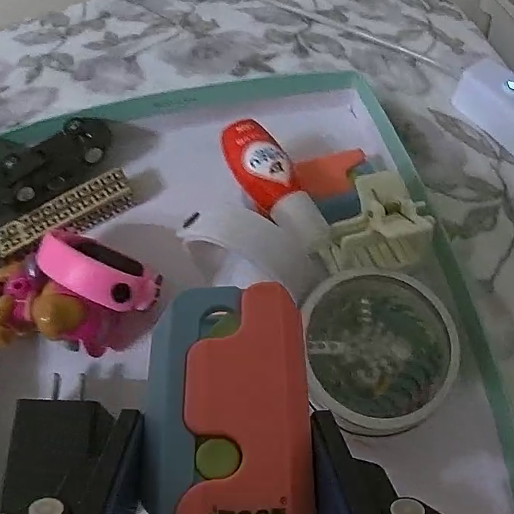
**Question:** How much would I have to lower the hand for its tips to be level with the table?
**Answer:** 66 millimetres

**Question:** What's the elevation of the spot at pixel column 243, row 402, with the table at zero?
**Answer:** 91 millimetres

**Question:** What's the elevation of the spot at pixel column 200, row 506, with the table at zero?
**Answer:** 93 millimetres

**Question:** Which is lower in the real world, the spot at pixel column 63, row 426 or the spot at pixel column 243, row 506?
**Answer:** the spot at pixel column 63, row 426

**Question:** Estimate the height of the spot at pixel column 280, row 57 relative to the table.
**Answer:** 0 millimetres

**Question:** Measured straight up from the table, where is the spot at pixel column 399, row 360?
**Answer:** 27 millimetres

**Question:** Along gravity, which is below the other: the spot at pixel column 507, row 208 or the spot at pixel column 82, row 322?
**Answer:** the spot at pixel column 507, row 208

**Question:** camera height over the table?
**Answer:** 198 millimetres

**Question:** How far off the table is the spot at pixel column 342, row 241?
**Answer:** 33 millimetres

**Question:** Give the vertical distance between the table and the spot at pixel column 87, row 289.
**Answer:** 43 millimetres

